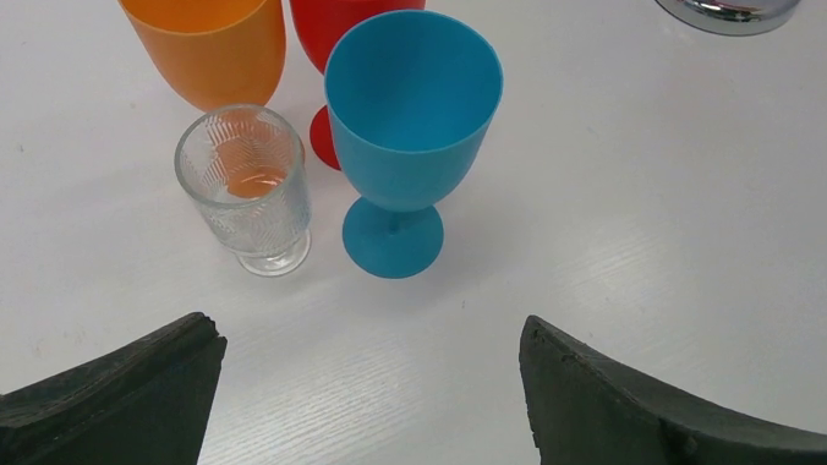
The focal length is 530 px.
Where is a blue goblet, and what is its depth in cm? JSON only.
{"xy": [414, 70], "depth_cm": 28.5}
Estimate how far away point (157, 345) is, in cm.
11.5
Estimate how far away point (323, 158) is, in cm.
41.8
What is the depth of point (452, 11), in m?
0.486
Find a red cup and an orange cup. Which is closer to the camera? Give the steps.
Red cup: pixel (328, 15), depth ~ 27.3 cm
Orange cup: pixel (202, 6), depth ~ 30.8 cm
Comparison: 27.3 < 30.8
Answer: red cup
